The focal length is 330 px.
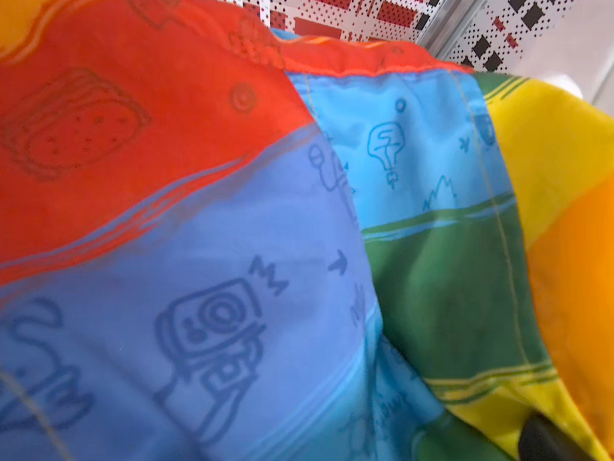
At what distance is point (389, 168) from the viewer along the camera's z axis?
4.84 inches

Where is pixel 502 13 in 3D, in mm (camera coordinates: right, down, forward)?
(270, -278, 428)

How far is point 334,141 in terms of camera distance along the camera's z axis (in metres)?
0.123

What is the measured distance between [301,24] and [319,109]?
0.359 metres

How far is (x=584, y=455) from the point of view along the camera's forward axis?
0.203 feet

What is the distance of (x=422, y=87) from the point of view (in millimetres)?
125

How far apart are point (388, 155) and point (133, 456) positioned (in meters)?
0.111

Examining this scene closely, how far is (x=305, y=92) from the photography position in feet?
0.399

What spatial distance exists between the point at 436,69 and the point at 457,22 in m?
0.449

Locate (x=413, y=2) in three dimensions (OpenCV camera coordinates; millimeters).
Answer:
(150, -293, 450)

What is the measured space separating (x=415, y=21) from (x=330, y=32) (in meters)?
0.142

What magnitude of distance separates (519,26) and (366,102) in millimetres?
442

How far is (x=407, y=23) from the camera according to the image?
47.6 cm

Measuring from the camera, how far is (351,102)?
12.5 centimetres

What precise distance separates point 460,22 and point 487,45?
54 millimetres

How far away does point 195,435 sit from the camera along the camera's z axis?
0.267 ft

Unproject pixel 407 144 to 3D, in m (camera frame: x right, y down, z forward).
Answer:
(0.039, -0.030, 0.122)

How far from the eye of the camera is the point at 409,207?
120mm
